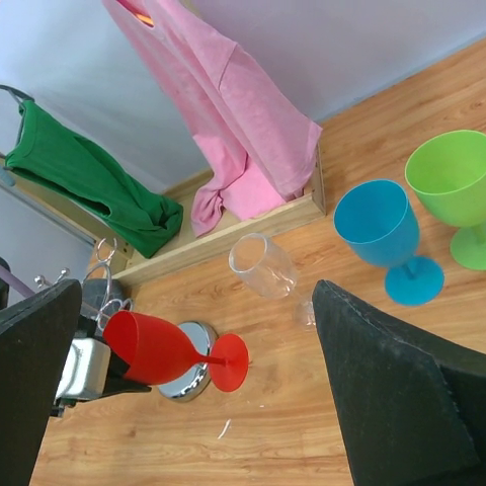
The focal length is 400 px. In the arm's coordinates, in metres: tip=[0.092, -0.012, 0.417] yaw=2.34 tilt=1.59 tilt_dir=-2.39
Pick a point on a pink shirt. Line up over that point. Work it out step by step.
Pink shirt: pixel (257, 142)
Spot straight below the gripper: (462, 475)
Gap right in the picture ~ -0.054 m
Gap up in the picture ~ 0.349 m
Picture right, in the arm's axes = (cos(yaw), sin(yaw)) = (cos(2.34), sin(2.34)) = (-0.696, 0.718)
Picture up, in the arm's axes = (-sin(yaw), cos(yaw)) = (-0.718, -0.696)
Move = gap right * picture right + gap up * picture up = -0.054 * (-0.696, 0.718) + 0.349 * (-0.718, -0.696) = (-0.213, -0.282) m
Goal = tip + move = (0.092, -0.012) + (-0.213, -0.282) = (-0.121, -0.294) m
Distance to move = sqrt((-0.213)**2 + (-0.282)**2) = 0.353 m
Lined up to begin with (within 0.02 m)? 0.353 >= 0.02, so no
